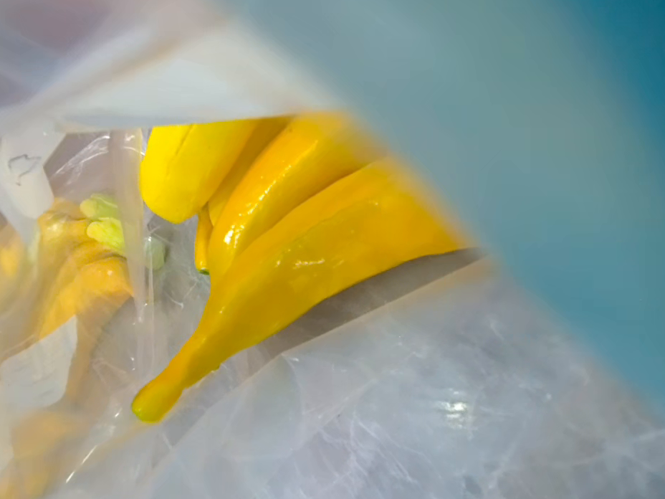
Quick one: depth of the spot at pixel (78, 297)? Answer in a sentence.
Relative to the camera, the spot at pixel (78, 297) sits at a depth of 30.1 cm.
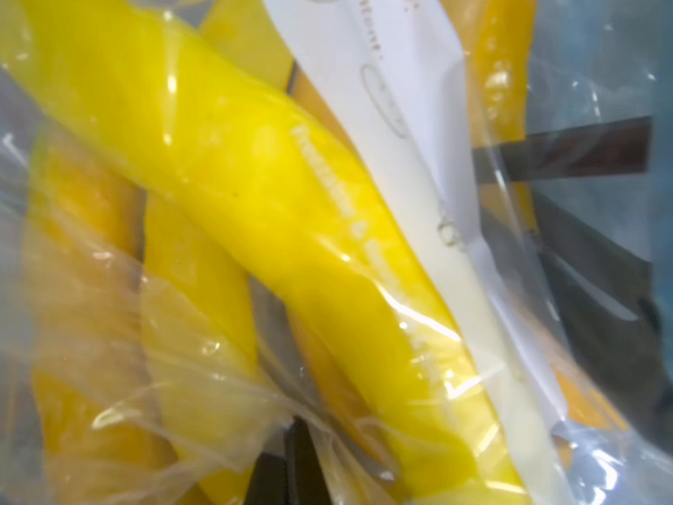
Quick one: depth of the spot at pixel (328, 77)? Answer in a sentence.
Relative to the camera, the spot at pixel (328, 77) sits at a depth of 7.1 cm.
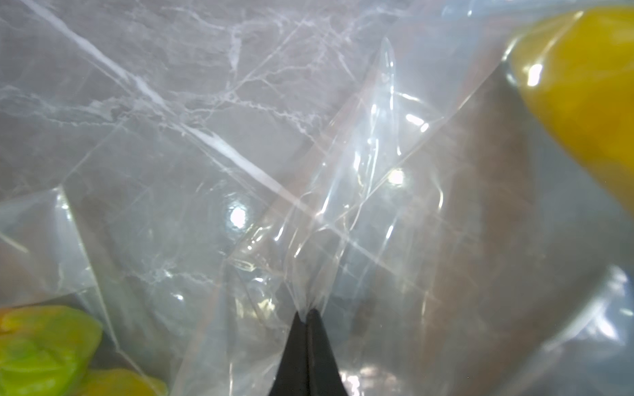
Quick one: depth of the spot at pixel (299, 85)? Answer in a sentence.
Relative to the camera, the spot at pixel (299, 85) sits at a depth of 10.1 cm.
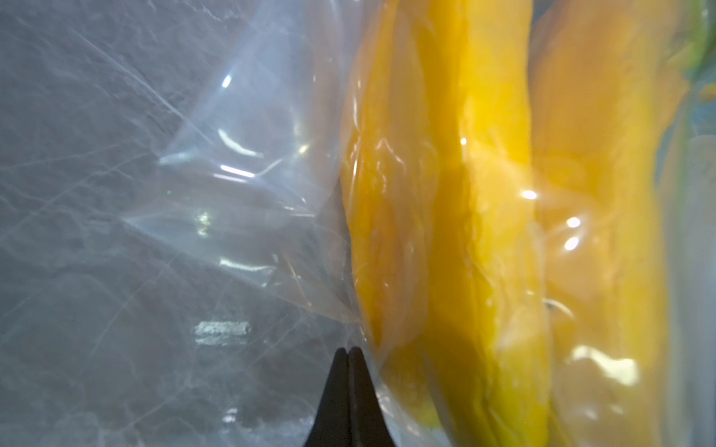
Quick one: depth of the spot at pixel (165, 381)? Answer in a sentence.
Relative to the camera, the spot at pixel (165, 381) sits at a depth of 9.9 cm.
